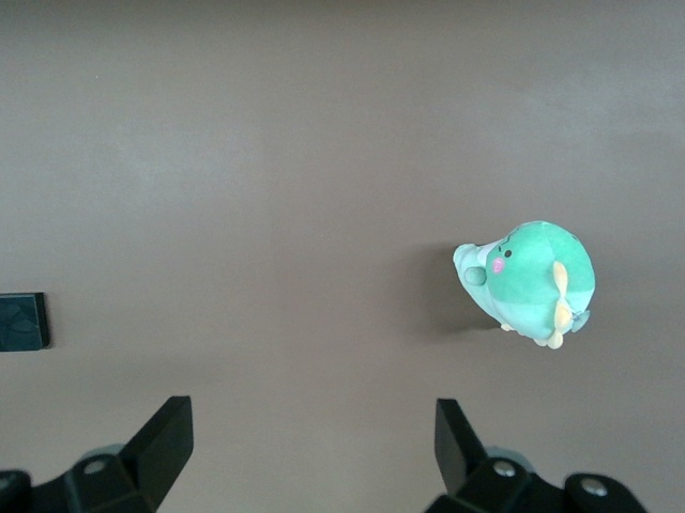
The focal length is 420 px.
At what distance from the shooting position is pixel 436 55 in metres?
0.54

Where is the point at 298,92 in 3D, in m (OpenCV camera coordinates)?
(-0.063, -0.223, 0.553)

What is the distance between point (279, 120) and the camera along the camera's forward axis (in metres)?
0.56

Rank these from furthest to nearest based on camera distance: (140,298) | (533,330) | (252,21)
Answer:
(140,298) → (252,21) → (533,330)

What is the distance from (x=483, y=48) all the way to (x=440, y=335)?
394mm

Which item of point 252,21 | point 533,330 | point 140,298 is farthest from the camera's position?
point 140,298

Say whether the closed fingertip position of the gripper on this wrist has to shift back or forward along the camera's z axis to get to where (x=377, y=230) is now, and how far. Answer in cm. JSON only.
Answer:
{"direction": "forward", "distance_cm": 41.3}

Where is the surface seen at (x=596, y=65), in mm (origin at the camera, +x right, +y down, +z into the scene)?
(333, -255, 542)

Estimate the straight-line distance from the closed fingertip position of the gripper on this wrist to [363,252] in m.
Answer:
0.42

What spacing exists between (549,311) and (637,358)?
0.31 metres

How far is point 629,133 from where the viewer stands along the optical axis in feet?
1.81

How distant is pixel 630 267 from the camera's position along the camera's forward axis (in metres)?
0.58

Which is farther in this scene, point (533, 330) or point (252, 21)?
point (252, 21)

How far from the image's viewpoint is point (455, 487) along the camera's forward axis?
0.12m

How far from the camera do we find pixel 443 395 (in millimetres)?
607

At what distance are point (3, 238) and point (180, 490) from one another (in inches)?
17.89

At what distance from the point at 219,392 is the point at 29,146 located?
1.434 feet

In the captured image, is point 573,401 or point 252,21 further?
point 573,401

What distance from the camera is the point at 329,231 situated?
1.895 feet

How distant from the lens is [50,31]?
1.795ft

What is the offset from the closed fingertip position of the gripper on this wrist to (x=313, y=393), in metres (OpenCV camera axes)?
(-0.037, 0.141, 0.446)

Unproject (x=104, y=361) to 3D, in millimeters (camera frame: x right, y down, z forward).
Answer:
(-357, 154, 609)

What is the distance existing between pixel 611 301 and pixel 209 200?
586mm

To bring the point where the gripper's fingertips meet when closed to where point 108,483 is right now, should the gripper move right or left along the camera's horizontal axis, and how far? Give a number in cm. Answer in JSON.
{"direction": "left", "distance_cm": 4.7}

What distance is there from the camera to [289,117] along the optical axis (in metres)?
0.56

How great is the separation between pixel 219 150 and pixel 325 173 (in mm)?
148

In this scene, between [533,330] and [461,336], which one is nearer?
[533,330]
